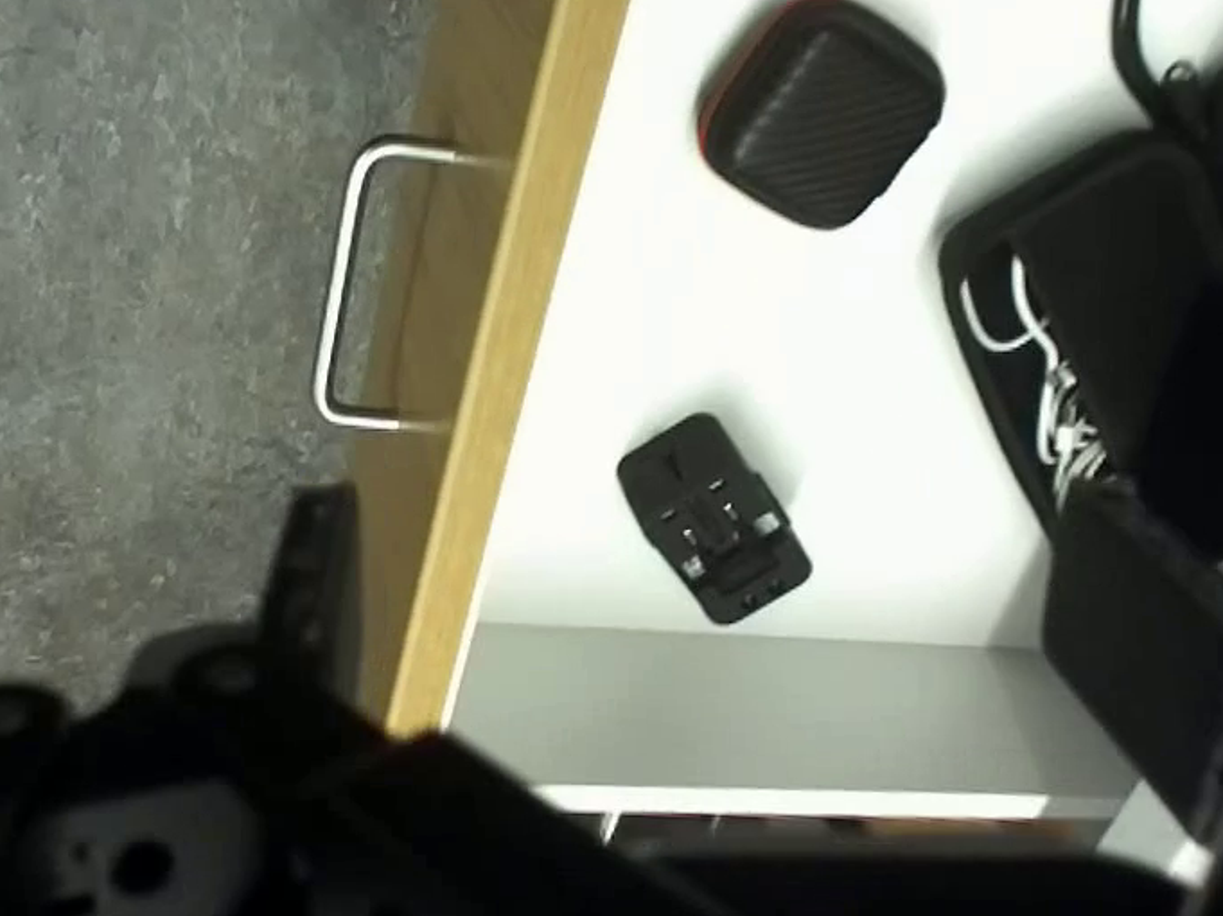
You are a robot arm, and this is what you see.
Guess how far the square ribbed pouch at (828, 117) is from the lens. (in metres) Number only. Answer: 0.445
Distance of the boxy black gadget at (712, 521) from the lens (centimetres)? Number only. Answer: 51.9
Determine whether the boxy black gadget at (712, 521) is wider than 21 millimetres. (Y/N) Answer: Y
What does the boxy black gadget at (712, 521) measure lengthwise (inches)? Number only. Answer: 3.3
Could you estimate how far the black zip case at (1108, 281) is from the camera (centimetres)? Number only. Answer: 48.5
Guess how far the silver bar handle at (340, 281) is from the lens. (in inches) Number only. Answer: 17.2
